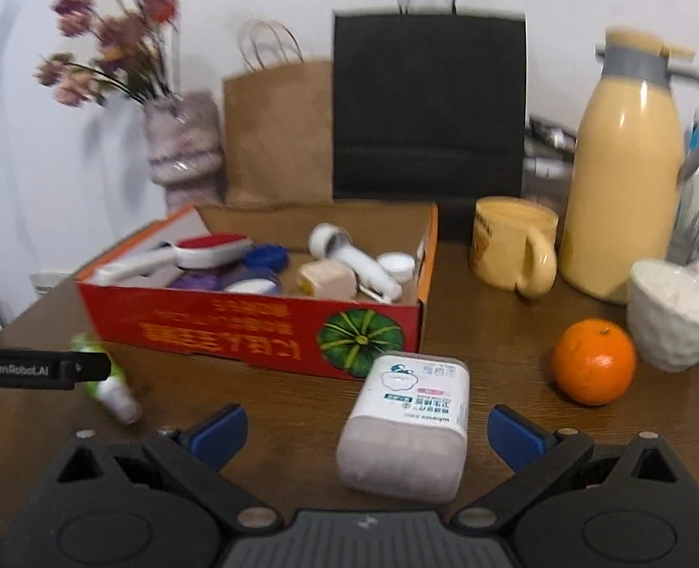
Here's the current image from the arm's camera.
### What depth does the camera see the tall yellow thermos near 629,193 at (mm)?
301 mm

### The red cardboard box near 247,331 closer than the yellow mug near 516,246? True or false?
true

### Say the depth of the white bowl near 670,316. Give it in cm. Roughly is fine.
22 cm

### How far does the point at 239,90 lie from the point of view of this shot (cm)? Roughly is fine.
55 cm

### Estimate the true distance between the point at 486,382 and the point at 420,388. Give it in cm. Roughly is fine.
9 cm

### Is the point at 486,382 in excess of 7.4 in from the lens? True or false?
true

